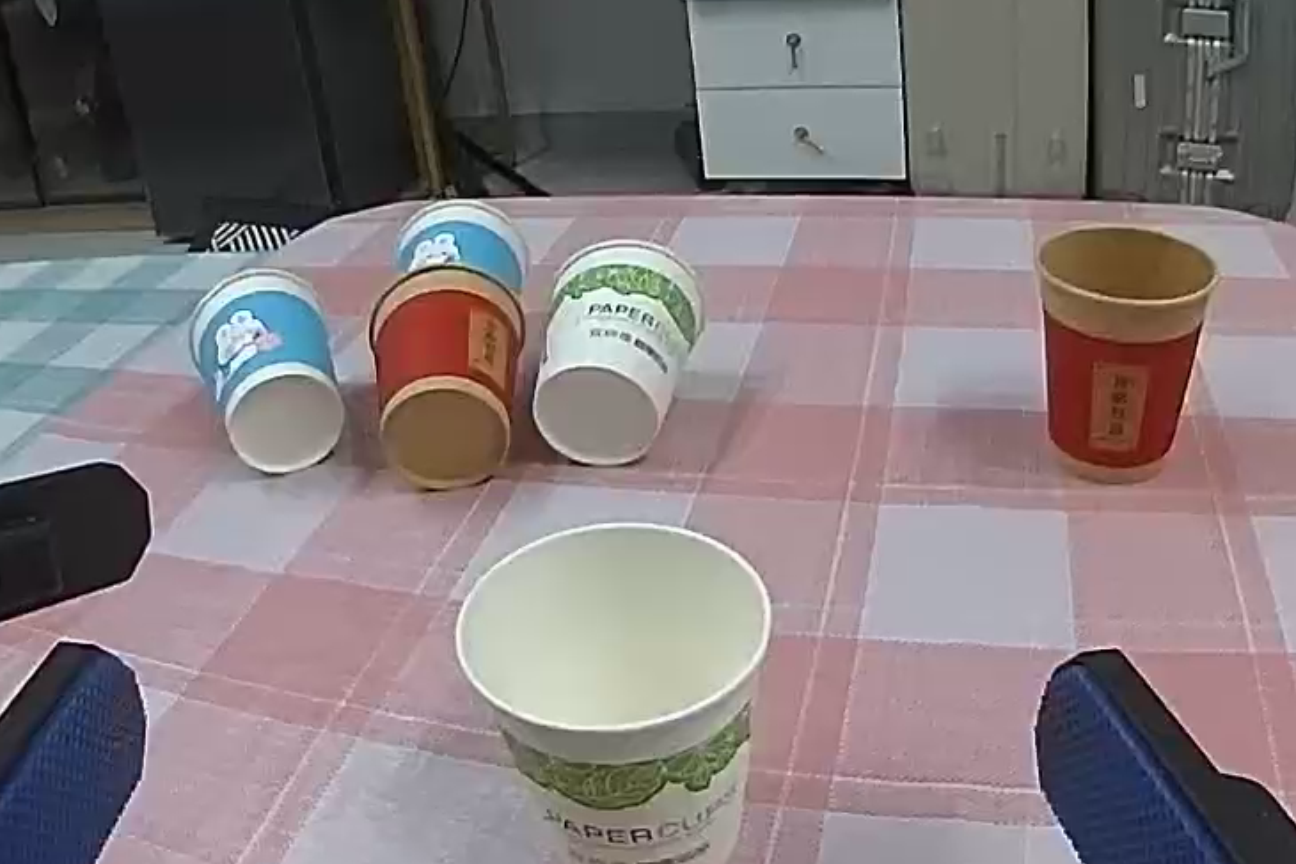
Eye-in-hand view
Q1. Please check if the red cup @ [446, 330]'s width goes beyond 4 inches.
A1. Nope

